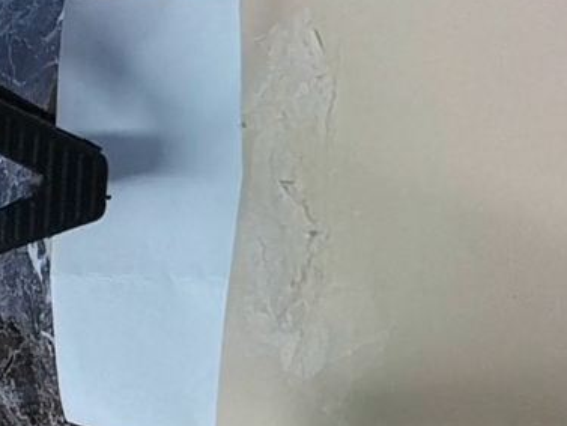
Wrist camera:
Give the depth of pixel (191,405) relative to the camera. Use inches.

Somewhere near 5.1 in.

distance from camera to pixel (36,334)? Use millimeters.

Around 195 mm.

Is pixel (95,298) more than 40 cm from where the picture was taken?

Nope.

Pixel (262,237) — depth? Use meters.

Approximately 0.121 m.

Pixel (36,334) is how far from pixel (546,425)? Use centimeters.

Around 18.9 cm, point to point.

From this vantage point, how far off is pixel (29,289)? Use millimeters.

It's 200 mm away.

